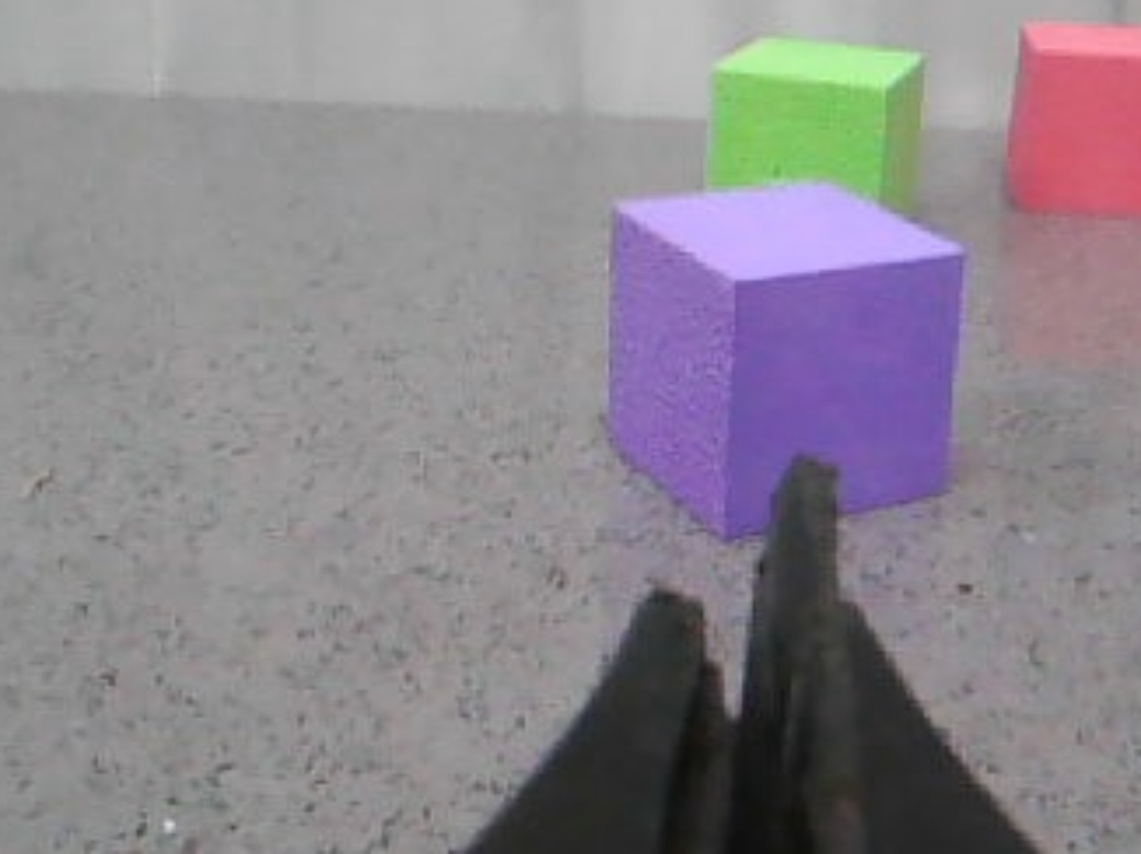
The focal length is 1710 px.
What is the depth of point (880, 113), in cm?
54.6
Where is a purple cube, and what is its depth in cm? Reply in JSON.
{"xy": [782, 320], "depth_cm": 36.1}
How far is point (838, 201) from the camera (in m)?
0.414
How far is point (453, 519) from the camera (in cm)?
37.5
